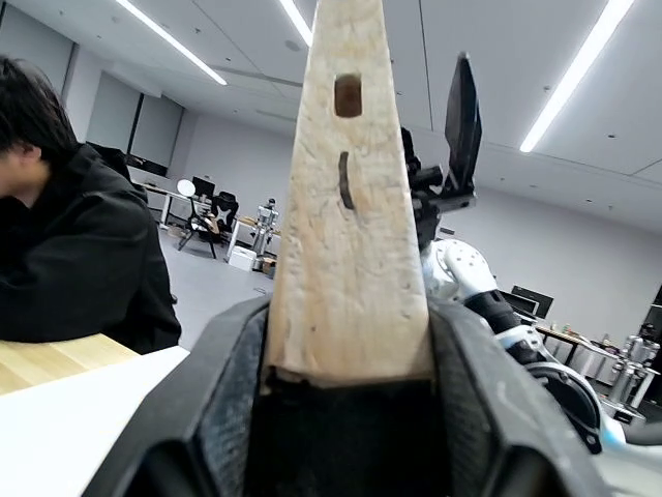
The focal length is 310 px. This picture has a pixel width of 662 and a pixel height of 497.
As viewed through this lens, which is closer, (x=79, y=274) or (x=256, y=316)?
(x=256, y=316)

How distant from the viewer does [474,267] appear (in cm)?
31.7

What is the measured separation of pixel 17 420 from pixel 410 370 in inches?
20.70

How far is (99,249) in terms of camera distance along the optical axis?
24.44 inches

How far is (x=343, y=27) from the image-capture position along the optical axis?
4.12 inches

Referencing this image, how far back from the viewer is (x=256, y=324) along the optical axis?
70 mm

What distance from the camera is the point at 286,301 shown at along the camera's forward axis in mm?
75

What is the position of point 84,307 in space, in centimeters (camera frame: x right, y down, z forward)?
(-47.5, 6.6, 58.3)

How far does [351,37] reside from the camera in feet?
0.340

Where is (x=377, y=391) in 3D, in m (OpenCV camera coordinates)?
(0.008, 0.026, 0.069)

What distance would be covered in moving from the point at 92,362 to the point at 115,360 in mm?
32

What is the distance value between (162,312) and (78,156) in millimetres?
380

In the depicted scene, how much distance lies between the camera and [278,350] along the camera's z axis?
0.232 feet

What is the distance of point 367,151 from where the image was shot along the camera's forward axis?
0.088 meters

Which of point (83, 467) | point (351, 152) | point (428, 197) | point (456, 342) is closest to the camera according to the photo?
point (456, 342)

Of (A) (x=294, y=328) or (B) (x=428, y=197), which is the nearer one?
(A) (x=294, y=328)

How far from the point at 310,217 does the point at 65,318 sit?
2.191 feet

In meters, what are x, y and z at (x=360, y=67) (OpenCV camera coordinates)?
(0.007, -0.064, 0.099)

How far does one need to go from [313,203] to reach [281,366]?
4.2 centimetres

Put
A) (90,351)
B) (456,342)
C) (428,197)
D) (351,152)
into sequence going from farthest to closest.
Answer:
(90,351), (428,197), (351,152), (456,342)

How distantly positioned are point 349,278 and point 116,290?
73.0 centimetres

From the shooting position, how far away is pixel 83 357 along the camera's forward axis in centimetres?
53.0
